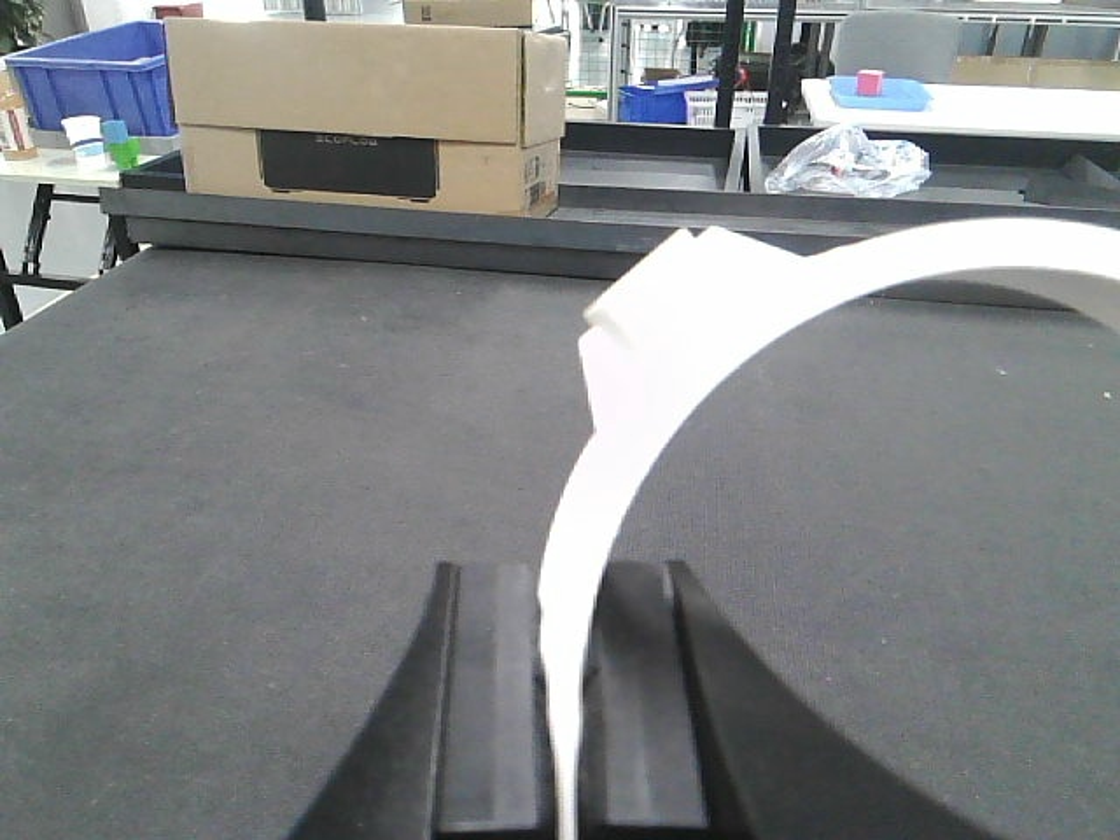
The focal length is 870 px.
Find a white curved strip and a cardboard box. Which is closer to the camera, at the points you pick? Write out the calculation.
White curved strip: pixel (700, 349), depth ≈ 11.5 cm
Cardboard box: pixel (368, 107), depth ≈ 110.5 cm
Depths: 11.5 < 110.5
Closer: white curved strip
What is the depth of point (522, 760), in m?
0.080
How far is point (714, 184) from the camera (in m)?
1.801
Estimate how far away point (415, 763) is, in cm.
7.8
